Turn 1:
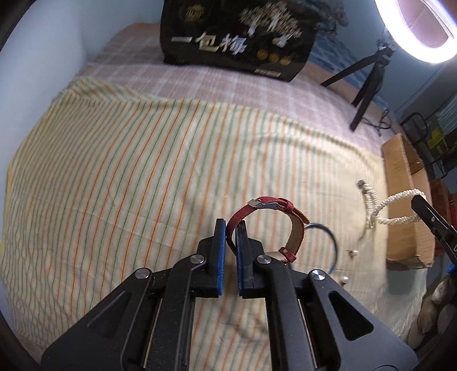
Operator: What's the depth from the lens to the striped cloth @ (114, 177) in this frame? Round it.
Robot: From the look of it, the striped cloth @ (114, 177) is 6 inches from the camera.
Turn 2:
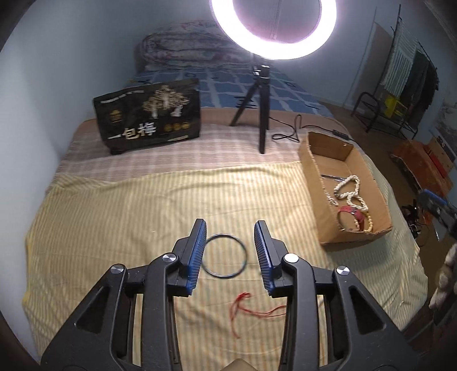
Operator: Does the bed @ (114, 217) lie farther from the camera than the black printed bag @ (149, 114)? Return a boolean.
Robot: False
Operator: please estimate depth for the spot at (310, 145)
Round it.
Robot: The spot at (310, 145) has a depth from the camera of 16 inches.
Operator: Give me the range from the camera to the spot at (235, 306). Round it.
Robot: The camera is separated from the spot at (235, 306) by 8 inches.
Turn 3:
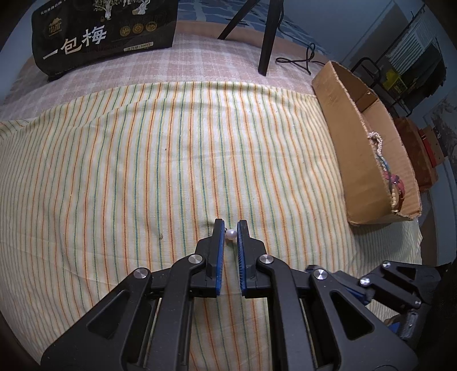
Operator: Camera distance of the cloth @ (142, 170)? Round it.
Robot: The distance from the camera to the cloth @ (142, 170) is 5 inches.
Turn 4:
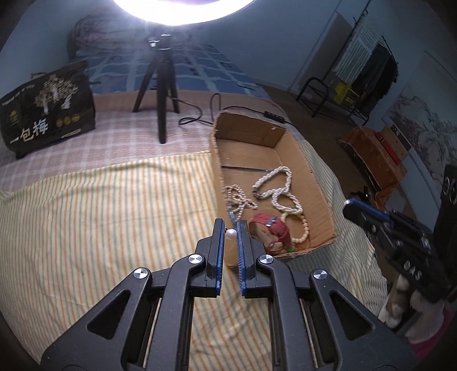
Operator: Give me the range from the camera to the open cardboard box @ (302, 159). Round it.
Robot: The depth of the open cardboard box @ (302, 159) is 12 inches.
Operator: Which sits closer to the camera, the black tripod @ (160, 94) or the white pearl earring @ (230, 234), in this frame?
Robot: Of the white pearl earring @ (230, 234) and the black tripod @ (160, 94), the one nearer the lens is the white pearl earring.
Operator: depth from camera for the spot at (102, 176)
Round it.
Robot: From the viewpoint of this photo, the spot at (102, 176) is 9 inches away.
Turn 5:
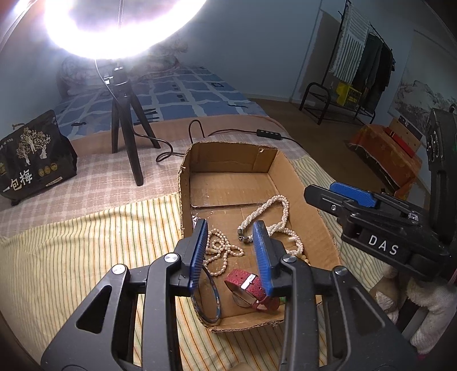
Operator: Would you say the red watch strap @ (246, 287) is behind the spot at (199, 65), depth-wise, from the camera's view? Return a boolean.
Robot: False
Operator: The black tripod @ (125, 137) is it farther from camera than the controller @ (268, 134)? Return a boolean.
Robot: False
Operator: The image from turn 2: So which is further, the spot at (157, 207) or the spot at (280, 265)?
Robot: Comparing how far the spot at (157, 207) and the spot at (280, 265) are from the camera, the farther is the spot at (157, 207).
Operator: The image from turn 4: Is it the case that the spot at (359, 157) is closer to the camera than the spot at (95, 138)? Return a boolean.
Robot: False
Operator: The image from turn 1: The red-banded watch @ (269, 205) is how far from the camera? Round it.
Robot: The red-banded watch @ (269, 205) has a depth from the camera of 5 inches.
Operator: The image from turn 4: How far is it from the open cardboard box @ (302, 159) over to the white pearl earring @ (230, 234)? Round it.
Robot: A straight line from the open cardboard box @ (302, 159) to the white pearl earring @ (230, 234) would be 10 inches long.
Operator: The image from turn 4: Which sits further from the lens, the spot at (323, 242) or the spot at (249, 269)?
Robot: Comparing the spot at (323, 242) and the spot at (249, 269), the more distant object is the spot at (323, 242).
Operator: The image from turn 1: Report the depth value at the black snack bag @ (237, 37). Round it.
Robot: The camera sees the black snack bag @ (237, 37) at a depth of 8 inches.
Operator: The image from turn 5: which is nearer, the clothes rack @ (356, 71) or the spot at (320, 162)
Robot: Looking at the clothes rack @ (356, 71) and the spot at (320, 162), what sits nearer the lens is the spot at (320, 162).
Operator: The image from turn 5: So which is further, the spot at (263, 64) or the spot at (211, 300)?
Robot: Of the spot at (263, 64) and the spot at (211, 300), the more remote from the camera is the spot at (263, 64).
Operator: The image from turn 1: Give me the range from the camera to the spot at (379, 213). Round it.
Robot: From the lens, the spot at (379, 213) is about 8 inches away.
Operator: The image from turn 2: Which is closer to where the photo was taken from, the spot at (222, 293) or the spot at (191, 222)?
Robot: In the depth comparison of the spot at (222, 293) and the spot at (191, 222), the closer one is the spot at (222, 293).
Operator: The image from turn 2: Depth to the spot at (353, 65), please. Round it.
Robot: From the lens, the spot at (353, 65) is about 51 inches away.
